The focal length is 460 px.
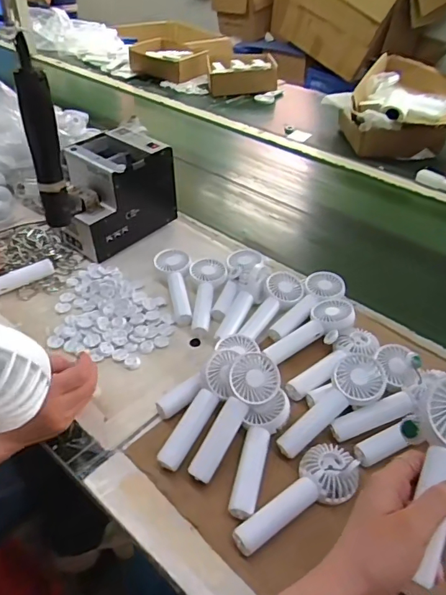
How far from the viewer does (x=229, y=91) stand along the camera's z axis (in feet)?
4.58

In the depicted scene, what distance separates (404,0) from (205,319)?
235.7cm

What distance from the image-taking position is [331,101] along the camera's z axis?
48.13 inches

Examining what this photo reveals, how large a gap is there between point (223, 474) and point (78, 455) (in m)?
0.16

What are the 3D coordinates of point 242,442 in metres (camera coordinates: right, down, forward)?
(0.021, 0.153, 0.490)

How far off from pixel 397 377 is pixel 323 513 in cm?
18.4

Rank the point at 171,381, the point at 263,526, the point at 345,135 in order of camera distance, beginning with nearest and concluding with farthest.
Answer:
the point at 263,526 → the point at 171,381 → the point at 345,135

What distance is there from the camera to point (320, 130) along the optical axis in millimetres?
1256

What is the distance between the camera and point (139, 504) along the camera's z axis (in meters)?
0.46

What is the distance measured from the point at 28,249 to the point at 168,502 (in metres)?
0.49

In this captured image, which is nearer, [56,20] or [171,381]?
[171,381]

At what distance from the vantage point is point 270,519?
42.7 cm

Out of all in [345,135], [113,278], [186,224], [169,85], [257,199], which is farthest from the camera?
[169,85]

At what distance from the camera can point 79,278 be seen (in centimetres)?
71.8

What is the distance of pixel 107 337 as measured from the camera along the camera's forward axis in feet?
2.03

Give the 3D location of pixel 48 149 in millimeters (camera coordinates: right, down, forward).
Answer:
(-220, -186, 585)

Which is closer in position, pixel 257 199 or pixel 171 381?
pixel 171 381

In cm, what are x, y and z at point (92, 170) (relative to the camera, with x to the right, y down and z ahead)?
(-20.1, -19.5, 71.5)

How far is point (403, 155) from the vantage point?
107.7 cm

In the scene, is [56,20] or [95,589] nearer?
[95,589]

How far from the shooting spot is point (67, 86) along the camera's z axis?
181.0 centimetres

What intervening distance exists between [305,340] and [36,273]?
41.5 centimetres

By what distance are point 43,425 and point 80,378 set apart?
57 millimetres
